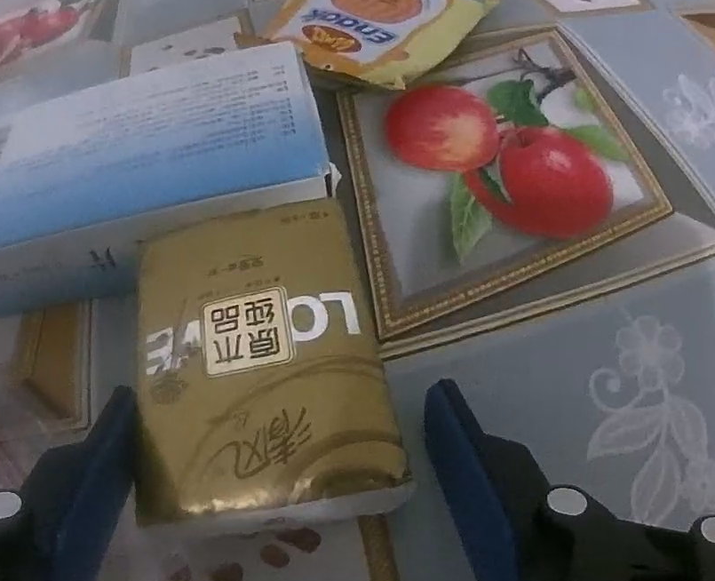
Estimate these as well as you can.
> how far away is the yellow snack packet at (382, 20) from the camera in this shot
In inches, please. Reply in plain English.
The distance from the camera to the yellow snack packet at (382, 20) is 8.5in.
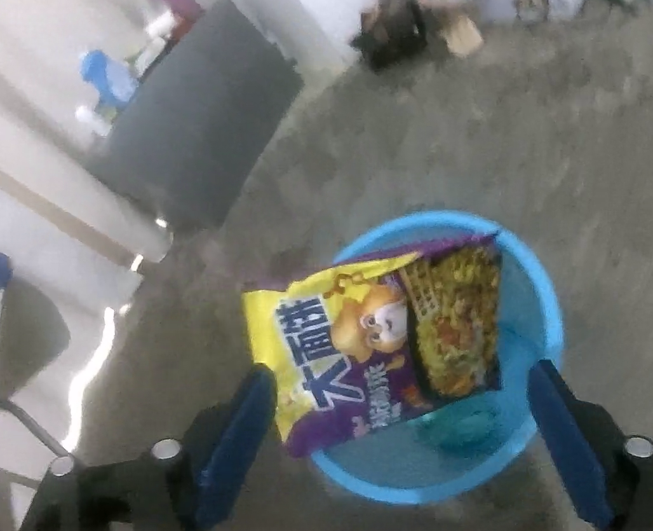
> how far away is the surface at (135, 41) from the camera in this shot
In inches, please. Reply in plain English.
The distance from the camera to the surface at (135, 41) is 33.5in.
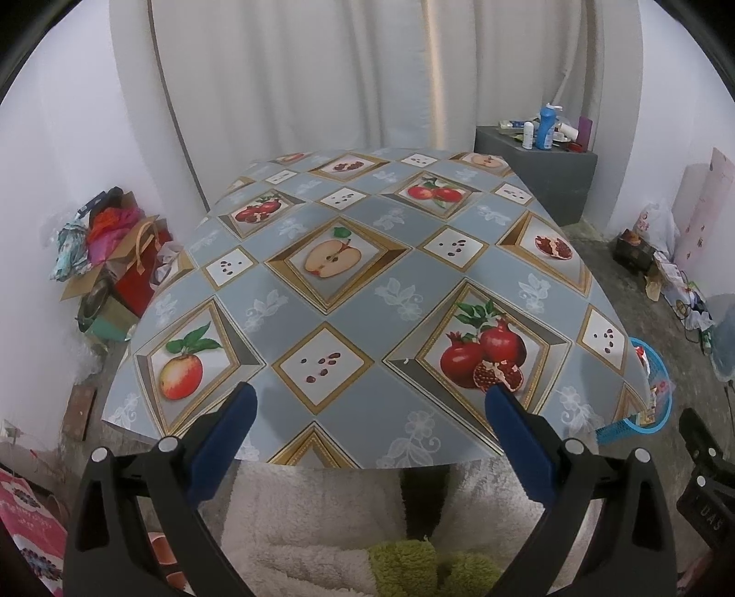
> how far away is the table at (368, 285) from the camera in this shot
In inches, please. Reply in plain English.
The distance from the camera to the table at (368, 285) is 11.6in.
